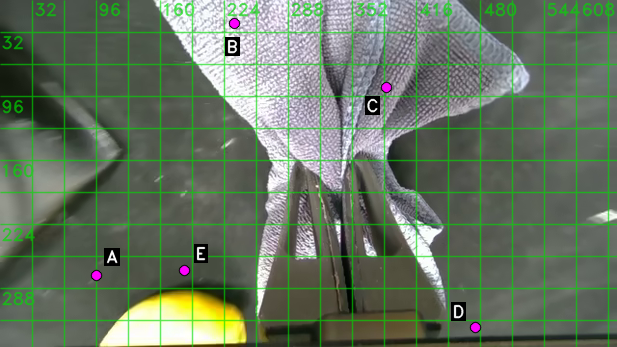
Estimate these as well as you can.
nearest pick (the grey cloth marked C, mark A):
the grey cloth marked C
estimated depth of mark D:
232 millimeters
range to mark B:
100 millimeters
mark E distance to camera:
172 millimeters
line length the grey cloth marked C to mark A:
174 millimeters
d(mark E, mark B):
133 millimeters
